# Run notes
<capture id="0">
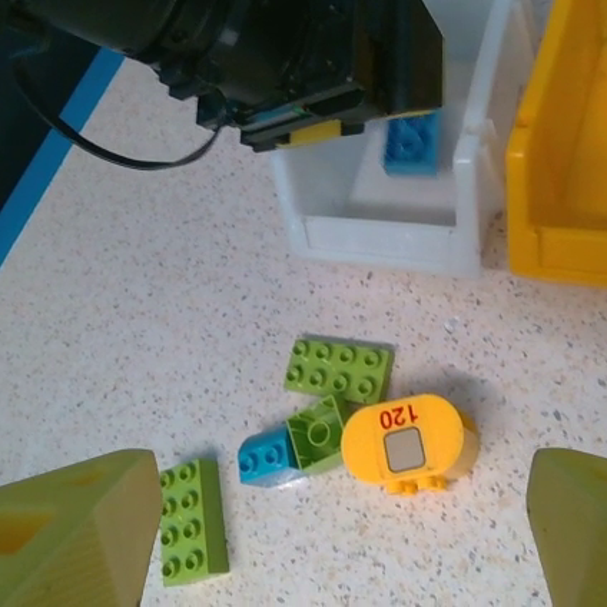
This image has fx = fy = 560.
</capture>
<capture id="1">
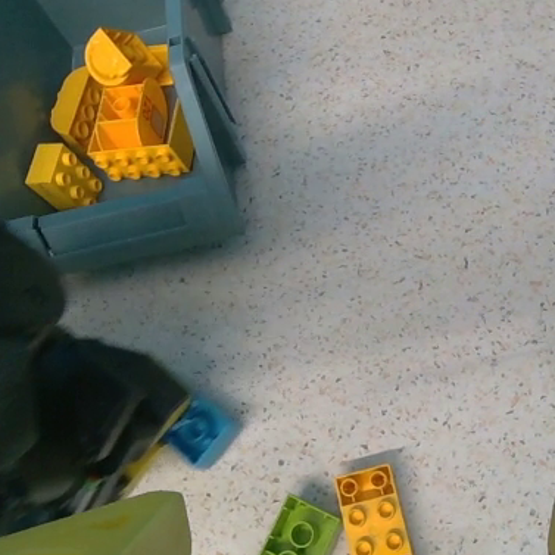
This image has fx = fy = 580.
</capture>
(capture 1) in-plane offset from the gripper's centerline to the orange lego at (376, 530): right 0.6 cm and down 16.6 cm
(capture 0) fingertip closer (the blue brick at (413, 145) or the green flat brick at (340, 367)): the green flat brick
